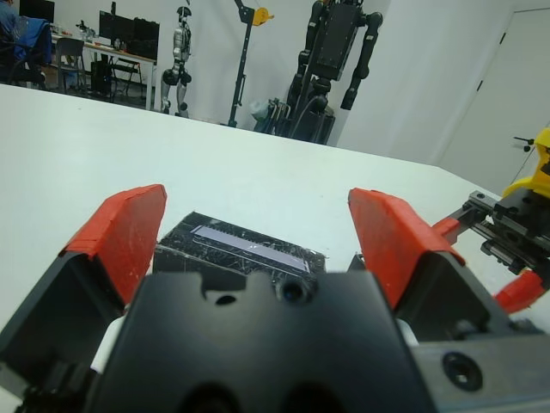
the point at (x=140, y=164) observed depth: 31.1 cm.
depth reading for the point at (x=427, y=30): 174.6 cm.
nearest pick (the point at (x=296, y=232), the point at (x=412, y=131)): The point at (x=296, y=232).
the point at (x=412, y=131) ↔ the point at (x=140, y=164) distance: 228.5 cm.
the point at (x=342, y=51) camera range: 110.7 cm.
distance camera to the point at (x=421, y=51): 180.3 cm.
